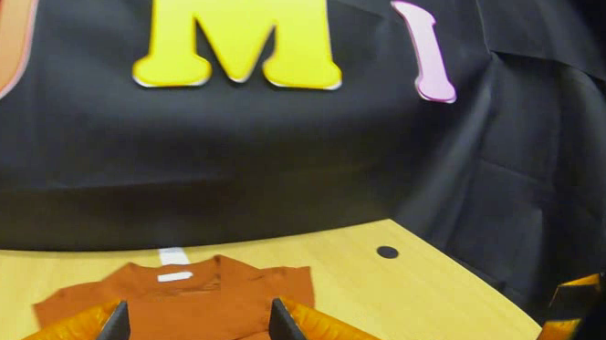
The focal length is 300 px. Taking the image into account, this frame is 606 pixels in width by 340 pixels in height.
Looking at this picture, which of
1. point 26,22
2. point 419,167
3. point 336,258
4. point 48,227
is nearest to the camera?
point 26,22

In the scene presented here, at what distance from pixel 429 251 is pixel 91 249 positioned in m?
0.76

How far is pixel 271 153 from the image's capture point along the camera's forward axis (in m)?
0.50

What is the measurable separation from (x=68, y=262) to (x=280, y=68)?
1.832 feet

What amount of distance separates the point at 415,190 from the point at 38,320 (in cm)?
89.2

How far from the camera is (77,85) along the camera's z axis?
314mm

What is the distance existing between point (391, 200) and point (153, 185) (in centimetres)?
57.6

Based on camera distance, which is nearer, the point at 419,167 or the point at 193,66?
the point at 193,66

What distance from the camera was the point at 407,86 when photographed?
1.996ft

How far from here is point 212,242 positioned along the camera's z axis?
553 millimetres

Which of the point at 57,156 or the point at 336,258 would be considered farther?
the point at 336,258

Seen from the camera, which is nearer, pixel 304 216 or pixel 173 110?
pixel 173 110

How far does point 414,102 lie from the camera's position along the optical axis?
638mm

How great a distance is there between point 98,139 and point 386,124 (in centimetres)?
55.0

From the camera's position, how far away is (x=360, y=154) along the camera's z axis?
608 millimetres

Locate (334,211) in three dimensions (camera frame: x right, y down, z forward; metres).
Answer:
(0.075, 0.106, 0.661)

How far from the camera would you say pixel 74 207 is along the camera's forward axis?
0.37 m

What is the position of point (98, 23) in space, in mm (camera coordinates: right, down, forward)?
(-279, -266, 307)

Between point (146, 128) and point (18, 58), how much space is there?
260 millimetres

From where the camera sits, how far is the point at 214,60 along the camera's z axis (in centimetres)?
40.6

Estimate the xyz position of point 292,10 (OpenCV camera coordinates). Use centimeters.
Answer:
(0.7, -31.6, 44.7)

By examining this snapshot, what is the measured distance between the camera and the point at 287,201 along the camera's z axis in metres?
0.58

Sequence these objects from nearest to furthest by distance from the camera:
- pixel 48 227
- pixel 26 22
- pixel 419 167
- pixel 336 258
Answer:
pixel 26 22 < pixel 48 227 < pixel 336 258 < pixel 419 167
